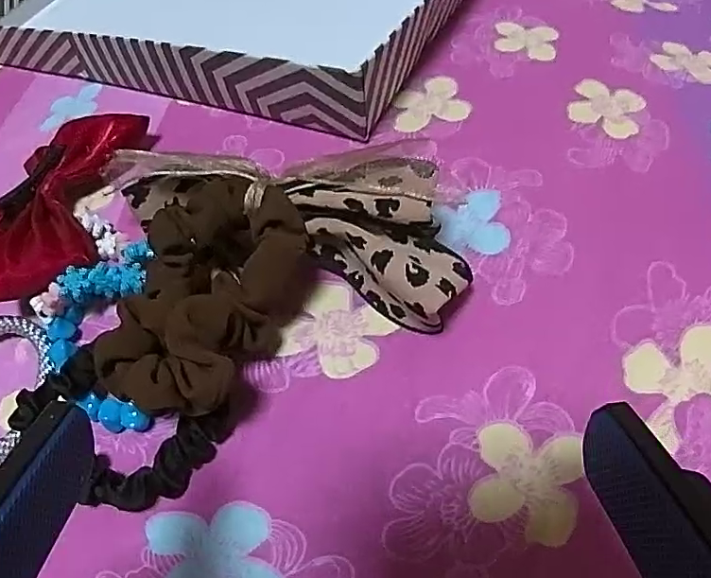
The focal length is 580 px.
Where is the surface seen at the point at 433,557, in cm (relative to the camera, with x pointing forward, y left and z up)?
(14.8, -2.2, -7.4)

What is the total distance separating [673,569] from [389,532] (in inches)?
3.68

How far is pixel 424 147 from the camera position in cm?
23.8

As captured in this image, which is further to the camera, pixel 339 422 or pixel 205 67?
pixel 205 67

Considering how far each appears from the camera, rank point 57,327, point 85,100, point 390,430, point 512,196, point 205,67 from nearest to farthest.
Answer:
point 390,430 < point 57,327 < point 512,196 < point 205,67 < point 85,100

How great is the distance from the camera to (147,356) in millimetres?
161

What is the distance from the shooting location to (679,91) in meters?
0.244

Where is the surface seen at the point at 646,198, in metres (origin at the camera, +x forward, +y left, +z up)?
(0.209, -0.116, 0.034)

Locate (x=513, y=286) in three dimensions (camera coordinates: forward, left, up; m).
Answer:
(0.195, -0.054, 0.000)

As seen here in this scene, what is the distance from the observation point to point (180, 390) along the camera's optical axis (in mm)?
154

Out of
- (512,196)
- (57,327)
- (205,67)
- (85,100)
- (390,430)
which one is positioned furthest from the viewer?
(85,100)

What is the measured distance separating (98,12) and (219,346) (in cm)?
31.9

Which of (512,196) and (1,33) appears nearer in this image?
(512,196)

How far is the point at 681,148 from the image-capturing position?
223 mm

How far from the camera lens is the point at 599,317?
0.184 metres

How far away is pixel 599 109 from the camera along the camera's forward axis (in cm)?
24.2

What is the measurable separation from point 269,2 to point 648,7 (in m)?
0.234

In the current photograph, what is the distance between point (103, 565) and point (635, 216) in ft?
0.726

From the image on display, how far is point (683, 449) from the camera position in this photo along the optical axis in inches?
6.04

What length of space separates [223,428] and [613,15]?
11.71 inches

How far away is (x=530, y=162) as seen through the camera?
0.743 ft

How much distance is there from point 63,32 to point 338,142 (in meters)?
0.174
